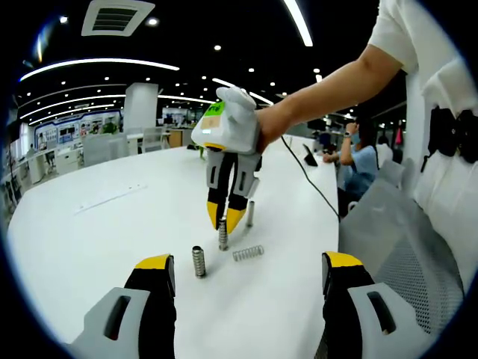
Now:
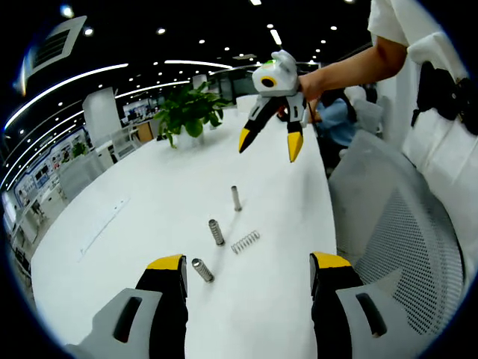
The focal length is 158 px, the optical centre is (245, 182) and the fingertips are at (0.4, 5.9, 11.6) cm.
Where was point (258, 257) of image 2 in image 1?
[259, 270]
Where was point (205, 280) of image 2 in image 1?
[198, 275]
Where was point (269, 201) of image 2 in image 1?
[280, 225]
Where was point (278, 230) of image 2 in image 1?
[282, 252]
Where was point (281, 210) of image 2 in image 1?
[289, 235]
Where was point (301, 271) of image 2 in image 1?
[300, 289]
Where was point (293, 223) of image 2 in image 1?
[298, 248]
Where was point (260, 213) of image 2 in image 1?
[268, 233]
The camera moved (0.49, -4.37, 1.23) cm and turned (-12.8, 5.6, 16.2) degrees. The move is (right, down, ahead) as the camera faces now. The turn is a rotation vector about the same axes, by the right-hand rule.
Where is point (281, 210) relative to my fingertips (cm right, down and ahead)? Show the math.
Match in image 1: (289, 235)
Lens distortion: too large to triangulate
Depth by eye ≈ 31.8 cm
Right of the camera ≈ 7.5 cm
Down from the camera ≈ 5.8 cm
From the fingertips = (right, down, depth) - fingertips = (7.5, 5.8, 31.8) - (0.4, 5.9, 11.6) = (7.1, -0.1, 20.2) cm
Between the fingers? no
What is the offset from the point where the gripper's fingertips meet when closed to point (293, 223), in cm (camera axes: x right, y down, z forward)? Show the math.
Match in image 1: (298, 248)
Lens distortion: too large to triangulate
Depth by eye ≈ 28.5 cm
Right of the camera ≈ 9.2 cm
Down from the camera ≈ 7.8 cm
From the fingertips = (right, down, depth) - fingertips = (9.2, 7.8, 28.5) - (0.4, 5.9, 11.6) = (8.8, 1.9, 16.9) cm
Between the fingers? no
